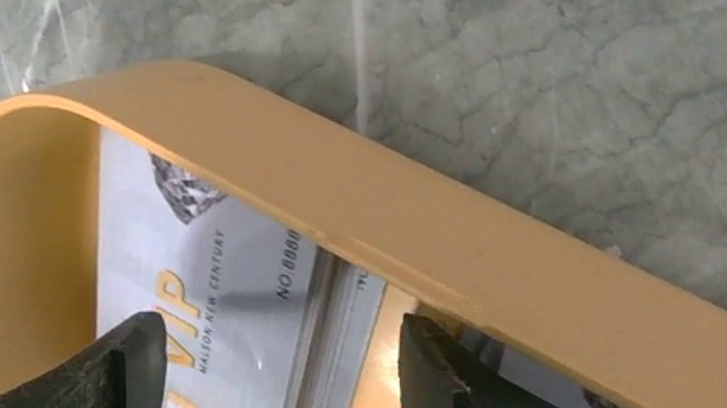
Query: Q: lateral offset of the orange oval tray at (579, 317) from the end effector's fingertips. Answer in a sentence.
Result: The TCP must translate sideways to align with the orange oval tray at (579, 317), by 0.044m to the right.
